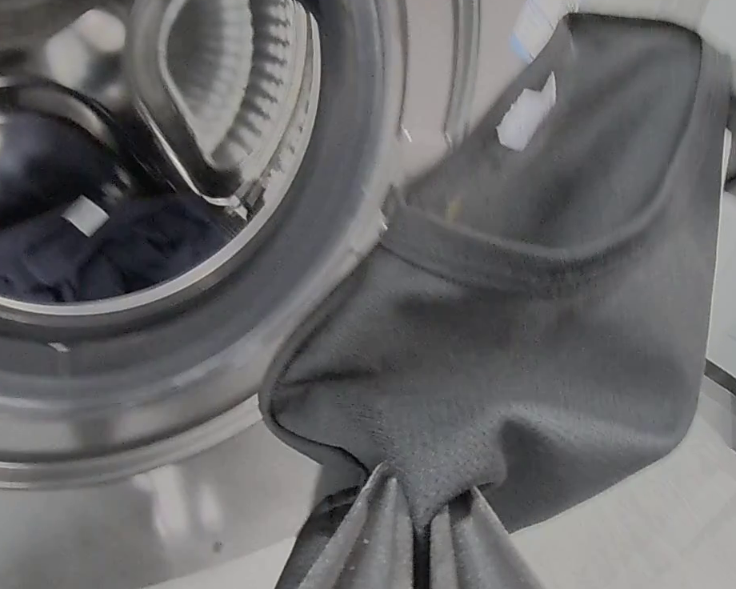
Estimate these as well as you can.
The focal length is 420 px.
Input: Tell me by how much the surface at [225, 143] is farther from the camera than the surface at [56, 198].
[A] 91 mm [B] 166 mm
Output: A
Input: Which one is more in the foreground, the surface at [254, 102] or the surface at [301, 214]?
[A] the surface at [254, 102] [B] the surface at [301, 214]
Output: B
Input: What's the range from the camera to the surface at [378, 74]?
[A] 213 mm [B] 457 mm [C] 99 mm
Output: A
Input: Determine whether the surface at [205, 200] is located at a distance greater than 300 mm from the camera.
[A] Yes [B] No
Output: A
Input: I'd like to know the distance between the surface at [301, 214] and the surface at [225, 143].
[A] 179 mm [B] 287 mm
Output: B
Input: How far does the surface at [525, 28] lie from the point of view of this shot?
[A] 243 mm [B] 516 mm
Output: A
